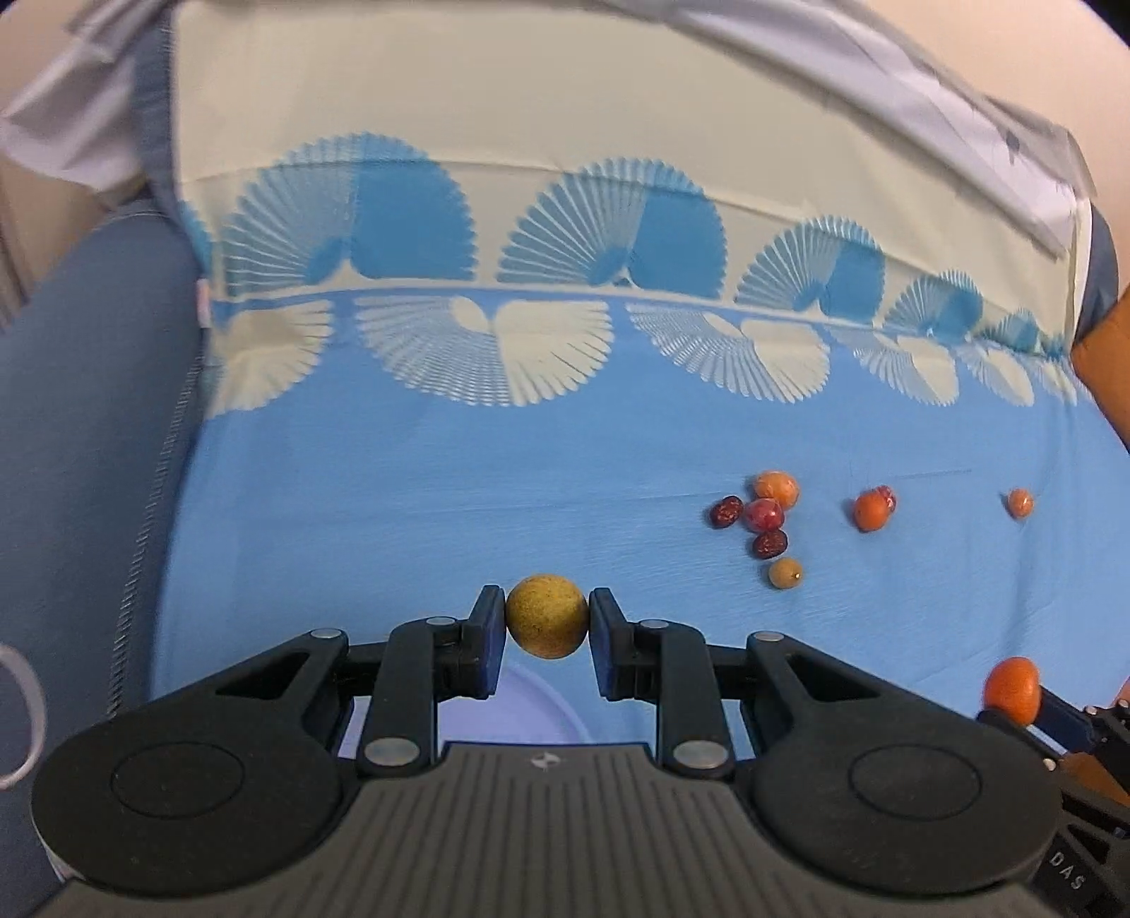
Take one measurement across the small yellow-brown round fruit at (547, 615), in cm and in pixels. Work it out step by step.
True size ≈ 2.3 cm
Edges: (547, 574), (547, 659)
Size in pixels = 659 - 574 = 85 px
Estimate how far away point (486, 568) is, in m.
0.38
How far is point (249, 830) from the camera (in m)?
0.04
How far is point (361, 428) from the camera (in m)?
0.44
